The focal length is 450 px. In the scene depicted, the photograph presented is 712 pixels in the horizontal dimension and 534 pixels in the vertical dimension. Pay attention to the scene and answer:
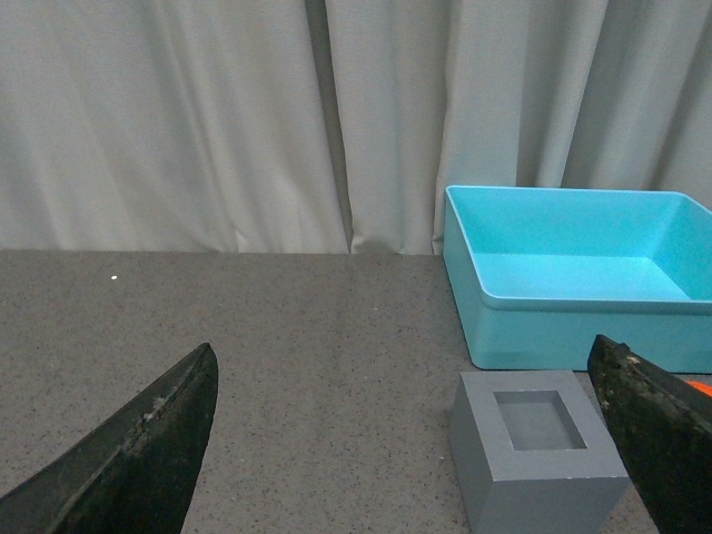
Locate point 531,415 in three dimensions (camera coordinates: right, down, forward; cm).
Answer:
(13.0, 10.5, 32.7)

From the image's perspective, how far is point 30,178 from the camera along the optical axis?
0.58m

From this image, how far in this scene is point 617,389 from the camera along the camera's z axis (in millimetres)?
89

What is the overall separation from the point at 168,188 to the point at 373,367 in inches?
14.09

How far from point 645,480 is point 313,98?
1.658ft

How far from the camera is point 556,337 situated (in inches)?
16.62

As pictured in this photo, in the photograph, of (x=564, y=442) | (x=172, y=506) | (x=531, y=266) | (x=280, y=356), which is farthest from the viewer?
(x=531, y=266)

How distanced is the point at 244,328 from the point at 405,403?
0.20 m

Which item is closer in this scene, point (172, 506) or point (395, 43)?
point (172, 506)

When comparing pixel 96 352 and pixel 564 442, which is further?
pixel 96 352

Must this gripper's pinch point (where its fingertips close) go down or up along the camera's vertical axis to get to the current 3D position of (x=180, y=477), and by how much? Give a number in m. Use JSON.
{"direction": "down", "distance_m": 0.019}

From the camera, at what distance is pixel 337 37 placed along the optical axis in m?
0.47

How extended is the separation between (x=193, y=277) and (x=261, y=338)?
0.16 metres

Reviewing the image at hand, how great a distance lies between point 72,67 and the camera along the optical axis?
0.50 m

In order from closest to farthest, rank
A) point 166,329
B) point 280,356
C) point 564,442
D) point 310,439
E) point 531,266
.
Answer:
point 564,442 → point 310,439 → point 280,356 → point 166,329 → point 531,266

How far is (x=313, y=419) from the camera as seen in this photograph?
15.90 inches

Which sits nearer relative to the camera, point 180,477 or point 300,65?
point 180,477

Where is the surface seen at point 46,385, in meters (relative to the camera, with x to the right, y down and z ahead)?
(-0.305, 0.110, 0.433)

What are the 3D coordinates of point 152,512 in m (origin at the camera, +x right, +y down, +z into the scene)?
(-0.034, 0.040, 0.073)

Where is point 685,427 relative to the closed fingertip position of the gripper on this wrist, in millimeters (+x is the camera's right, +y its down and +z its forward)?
(45, 7, -29)

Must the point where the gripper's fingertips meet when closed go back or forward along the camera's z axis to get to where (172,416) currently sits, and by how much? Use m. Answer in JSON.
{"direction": "back", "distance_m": 0.025}

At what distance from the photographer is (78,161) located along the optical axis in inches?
22.26

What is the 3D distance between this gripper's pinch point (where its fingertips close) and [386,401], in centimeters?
33.7

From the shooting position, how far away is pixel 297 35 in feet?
1.56

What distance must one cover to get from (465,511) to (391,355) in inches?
6.76

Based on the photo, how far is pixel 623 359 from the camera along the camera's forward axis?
0.09 metres

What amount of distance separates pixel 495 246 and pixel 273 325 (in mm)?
336
